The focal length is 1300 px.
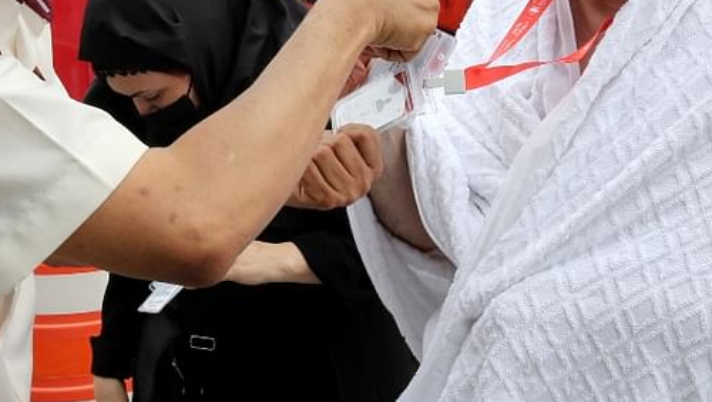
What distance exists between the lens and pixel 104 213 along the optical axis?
133 cm

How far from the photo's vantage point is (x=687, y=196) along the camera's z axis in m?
1.58

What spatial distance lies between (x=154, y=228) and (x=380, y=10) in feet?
1.45

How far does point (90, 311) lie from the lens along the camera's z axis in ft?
13.6

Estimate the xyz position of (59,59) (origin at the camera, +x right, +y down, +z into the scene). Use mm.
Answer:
(-1346, -643, 5866)

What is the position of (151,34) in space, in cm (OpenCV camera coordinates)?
(-38, -31, 241)

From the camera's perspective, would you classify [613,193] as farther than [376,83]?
No

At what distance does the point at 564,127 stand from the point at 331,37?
341 millimetres

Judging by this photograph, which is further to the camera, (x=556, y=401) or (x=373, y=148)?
(x=373, y=148)

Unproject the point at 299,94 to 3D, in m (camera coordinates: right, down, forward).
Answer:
(-0.06, -0.12, 1.44)

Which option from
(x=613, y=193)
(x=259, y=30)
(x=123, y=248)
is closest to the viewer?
(x=123, y=248)

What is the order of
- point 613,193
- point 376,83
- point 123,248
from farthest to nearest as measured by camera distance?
point 376,83
point 613,193
point 123,248

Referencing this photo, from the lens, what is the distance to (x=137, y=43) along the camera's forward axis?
241 centimetres

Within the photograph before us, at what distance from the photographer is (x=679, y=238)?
158cm

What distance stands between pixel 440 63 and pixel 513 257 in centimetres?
35

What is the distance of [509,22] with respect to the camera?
2.07m

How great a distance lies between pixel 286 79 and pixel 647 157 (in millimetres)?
461

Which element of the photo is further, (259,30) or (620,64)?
(259,30)

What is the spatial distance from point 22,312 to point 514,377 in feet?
2.11

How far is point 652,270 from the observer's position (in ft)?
5.17

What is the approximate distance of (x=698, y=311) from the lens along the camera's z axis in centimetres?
157

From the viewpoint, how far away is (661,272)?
5.17 ft

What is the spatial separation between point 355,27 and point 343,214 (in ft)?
2.96
